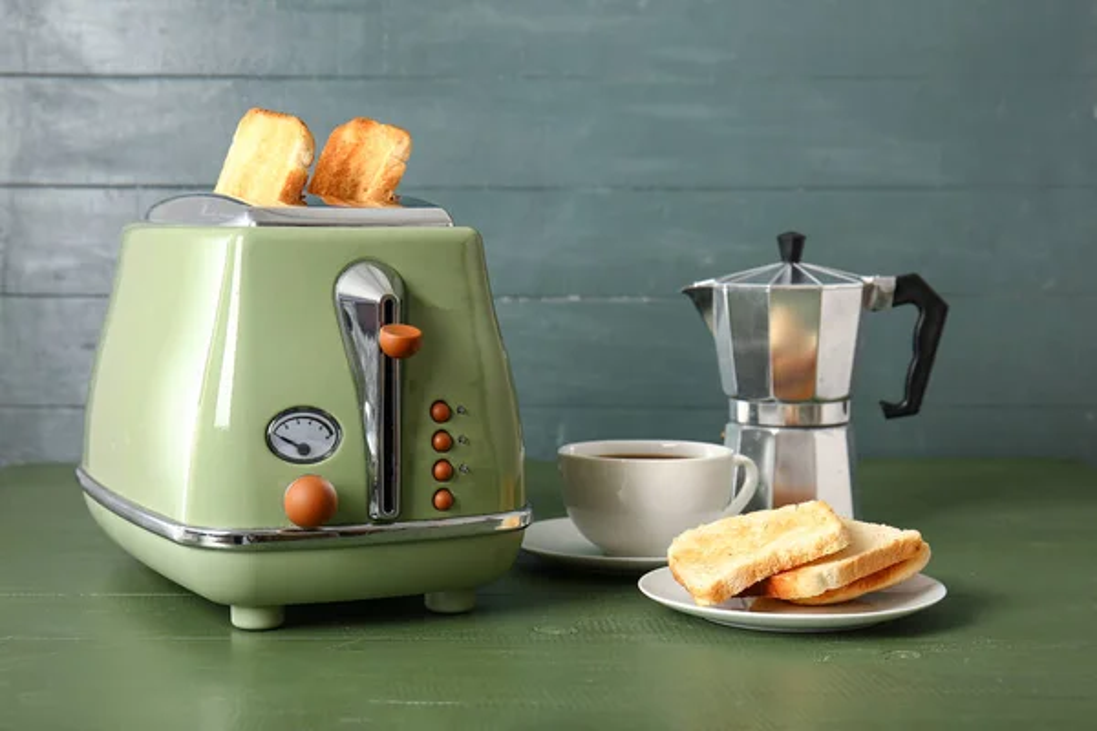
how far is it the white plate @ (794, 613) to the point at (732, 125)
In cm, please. 74.1 centimeters.
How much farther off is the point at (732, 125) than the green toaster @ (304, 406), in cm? 68.2 centimeters.
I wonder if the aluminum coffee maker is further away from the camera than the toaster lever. Yes.
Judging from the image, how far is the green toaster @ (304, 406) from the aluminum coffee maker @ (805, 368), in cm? 41.0 centimeters.
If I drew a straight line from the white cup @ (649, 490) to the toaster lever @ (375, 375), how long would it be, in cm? 20.1 centimeters.
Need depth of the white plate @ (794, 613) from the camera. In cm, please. 106.2 centimeters.
